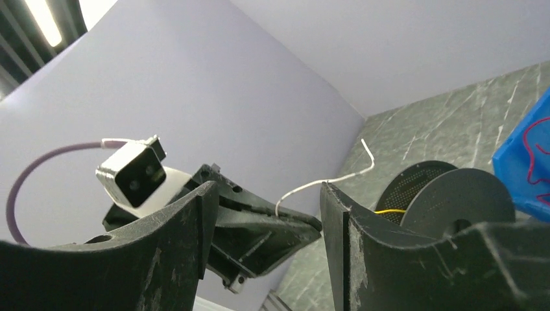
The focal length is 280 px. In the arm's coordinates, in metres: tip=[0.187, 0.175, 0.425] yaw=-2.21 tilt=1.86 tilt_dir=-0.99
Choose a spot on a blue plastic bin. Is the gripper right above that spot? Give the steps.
Blue plastic bin: pixel (512, 160)
Where the gripper would land: below the image
Error right in the image ≈ 0.151 m
Error up in the image ≈ 0.237 m
Image right, in the arm's axes = (cos(yaw), sin(yaw)) = (cos(-2.21), sin(-2.21)) = (-0.597, -0.803)
Image up, in the arm's axes = (-sin(yaw), cos(yaw)) = (0.803, -0.597)
Move = error right × image right + error up × image up = 0.151 × (-0.597, -0.803) + 0.237 × (0.803, -0.597) = (0.100, -0.263) m
Target = tip + move = (0.187, 0.175) + (0.100, -0.263) = (0.287, -0.088) m
Length of the move = √(0.100² + (-0.263)²) = 0.281 m
Lined up (within 0.02 m)? 0.281 ≥ 0.02, so no
